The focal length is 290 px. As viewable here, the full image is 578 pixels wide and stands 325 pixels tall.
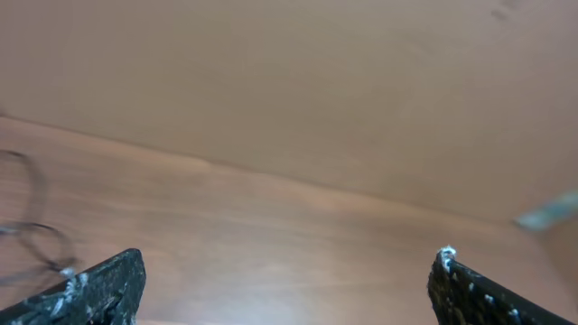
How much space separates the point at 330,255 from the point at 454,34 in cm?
51.6

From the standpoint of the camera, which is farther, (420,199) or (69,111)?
(420,199)

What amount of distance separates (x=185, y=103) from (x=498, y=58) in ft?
2.088

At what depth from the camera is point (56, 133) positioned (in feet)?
2.117

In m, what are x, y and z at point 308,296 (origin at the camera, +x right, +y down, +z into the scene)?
(0.037, 0.273, 0.597)

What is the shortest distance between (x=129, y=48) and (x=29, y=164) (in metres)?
0.314

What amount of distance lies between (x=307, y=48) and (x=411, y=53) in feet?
0.655

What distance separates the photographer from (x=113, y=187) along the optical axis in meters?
0.608

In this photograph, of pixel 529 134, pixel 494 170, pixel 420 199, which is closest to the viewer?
pixel 529 134

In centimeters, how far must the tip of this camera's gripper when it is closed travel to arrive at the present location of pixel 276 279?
54.5

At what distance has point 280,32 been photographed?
0.524 metres

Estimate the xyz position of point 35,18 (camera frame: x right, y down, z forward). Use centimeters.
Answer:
(-43.4, -24.6, 49.6)

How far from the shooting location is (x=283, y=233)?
0.676 m

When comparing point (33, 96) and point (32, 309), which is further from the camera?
point (33, 96)

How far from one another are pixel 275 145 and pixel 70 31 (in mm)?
450

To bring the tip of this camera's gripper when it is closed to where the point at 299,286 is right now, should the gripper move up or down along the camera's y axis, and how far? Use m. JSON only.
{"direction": "down", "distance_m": 0.222}

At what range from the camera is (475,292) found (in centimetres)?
7.2

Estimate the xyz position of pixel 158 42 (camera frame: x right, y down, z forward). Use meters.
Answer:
(-0.240, -0.219, 0.531)

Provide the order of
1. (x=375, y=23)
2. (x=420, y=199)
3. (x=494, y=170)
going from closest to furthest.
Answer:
(x=375, y=23)
(x=494, y=170)
(x=420, y=199)

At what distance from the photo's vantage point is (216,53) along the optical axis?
550 millimetres

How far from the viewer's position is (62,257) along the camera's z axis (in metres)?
0.495

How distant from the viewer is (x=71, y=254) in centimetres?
50.3

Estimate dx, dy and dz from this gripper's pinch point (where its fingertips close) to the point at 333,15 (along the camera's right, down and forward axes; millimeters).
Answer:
(76, -288, 410)

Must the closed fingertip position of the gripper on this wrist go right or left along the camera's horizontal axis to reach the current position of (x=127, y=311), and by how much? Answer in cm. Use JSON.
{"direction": "left", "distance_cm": 4.7}

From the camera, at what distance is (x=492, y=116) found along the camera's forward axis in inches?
26.36

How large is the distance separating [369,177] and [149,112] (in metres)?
0.577
